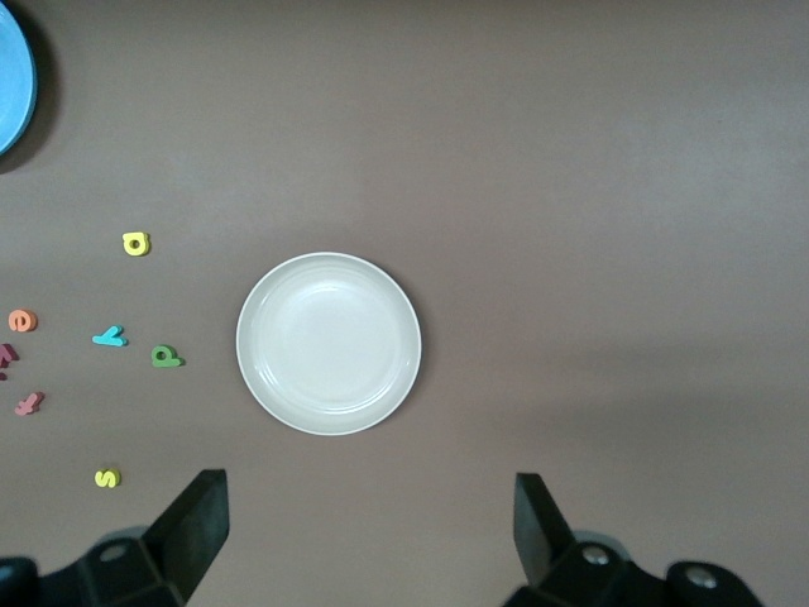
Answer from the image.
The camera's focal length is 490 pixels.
Q1. So how far away from us is the plate at (326, 331) in this picture?
A1. About 538 millimeters.

Q2. Is the gripper more to the left than the plate at (326, 331) is? (yes/no)
A2. No.

